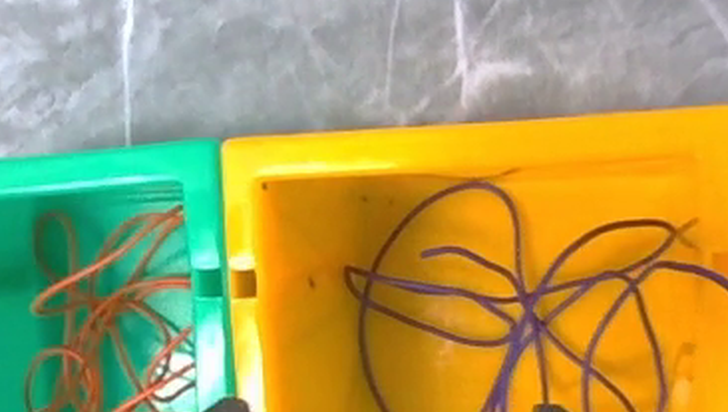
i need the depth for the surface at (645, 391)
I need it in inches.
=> approx. 10 in
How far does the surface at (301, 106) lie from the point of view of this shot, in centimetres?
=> approx. 29 cm
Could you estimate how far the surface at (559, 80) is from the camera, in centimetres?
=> approx. 27 cm
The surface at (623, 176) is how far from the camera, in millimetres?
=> approx. 260 mm
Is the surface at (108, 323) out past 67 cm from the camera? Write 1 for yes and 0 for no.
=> 0
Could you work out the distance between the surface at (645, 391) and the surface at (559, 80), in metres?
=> approx. 0.10 m
